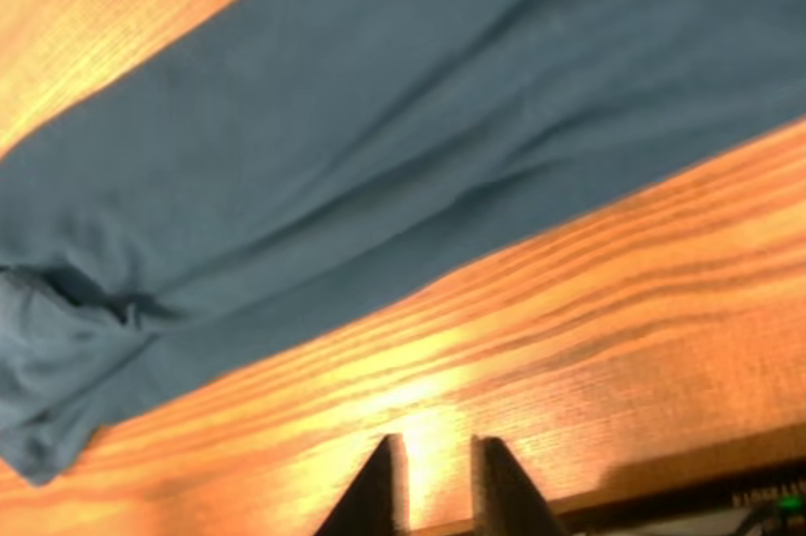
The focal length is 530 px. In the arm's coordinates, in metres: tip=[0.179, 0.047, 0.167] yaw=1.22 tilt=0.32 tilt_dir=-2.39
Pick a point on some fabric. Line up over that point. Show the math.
Fabric: at (392, 119)
Spot straight below the gripper: (553, 238)
Error right in the picture ≈ -0.084 m
Error up in the picture ≈ 0.055 m
Picture right, in the arm's axes = (cos(yaw), sin(yaw)) = (cos(1.22), sin(1.22)) = (0.344, 0.939)
Picture up, in the arm's axes = (-sin(yaw), cos(yaw)) = (-0.939, 0.344)
Move = error right · picture right + error up · picture up = -0.084 · (0.344, 0.939) + 0.055 · (-0.939, 0.344) = (-0.081, -0.060) m
Target = tip + move = (0.179, 0.047) + (-0.081, -0.060) = (0.098, -0.013) m
Length of the move = √((-0.081)² + (-0.060)²) = 0.101 m
Lined up before the move (within 0.02 m)? 0.101 ≥ 0.02, so no
